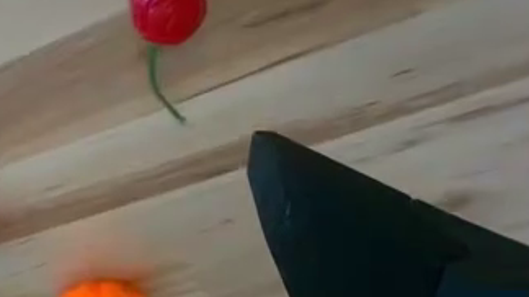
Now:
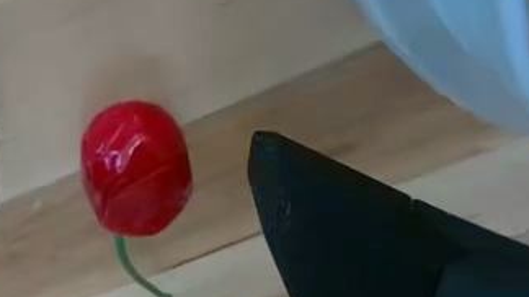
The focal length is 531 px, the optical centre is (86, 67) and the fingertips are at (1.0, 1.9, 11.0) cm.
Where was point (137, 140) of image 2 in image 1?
out of view
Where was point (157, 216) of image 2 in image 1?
[185, 28]
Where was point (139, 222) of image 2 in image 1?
[172, 32]
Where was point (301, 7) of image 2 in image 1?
out of view
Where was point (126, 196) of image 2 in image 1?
[158, 10]
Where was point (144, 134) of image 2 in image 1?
out of view
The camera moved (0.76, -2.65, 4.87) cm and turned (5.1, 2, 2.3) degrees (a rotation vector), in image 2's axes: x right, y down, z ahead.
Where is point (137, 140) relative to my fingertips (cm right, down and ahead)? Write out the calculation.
Match in image 1: out of view, so can't triangulate
Depth by eye ≈ 9.8 cm
Right of the camera = (x - centre x) · depth / focal length = (137 - 86) · 9.8 / 531 = 0.9 cm
Down from the camera = (y - centre y) · depth / focal length = (140 - 67) · 9.8 / 531 = 1.3 cm
From the fingertips = (right, down, depth) - fingertips = (0.9, 1.3, 9.8) - (1.0, 1.9, 11.0) = (-0.1, -0.6, -1.2) cm
Between the fingers? yes
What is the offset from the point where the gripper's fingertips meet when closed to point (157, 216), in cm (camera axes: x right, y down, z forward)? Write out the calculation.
Match in image 1: (185, 28)
Lens distortion: small
With the camera's turn undone = (185, 28) rotated by (-5.1, -2, -2.3) degrees = (165, 72)
Parallax in y = 72 - 216 = -144 px
Pixels from centre = 72 - 67 = 5 px
Depth = (focal length · move down - pixels from centre · move ahead) / parallax = (531 · (-2.65) - 5 · 4.87) / (-144) = (-1407.15 - 24.35) / (-144) = -1431.5 / (-144) = 9.9 cm
Right of the camera = (x - centre x) · depth / focal length = (157 - 86) · 9.9 / 531 = 1.3 cm
Down from the camera = (y - centre y) · depth / focal length = (216 - 67) · 9.9 / 531 = 2.8 cm
From the fingertips = (right, down, depth) - fingertips = (1.3, 2.8, 9.9) - (1.0, 1.9, 11.0) = (0.3, 0.9, -1.1) cm
Between the fingers? yes
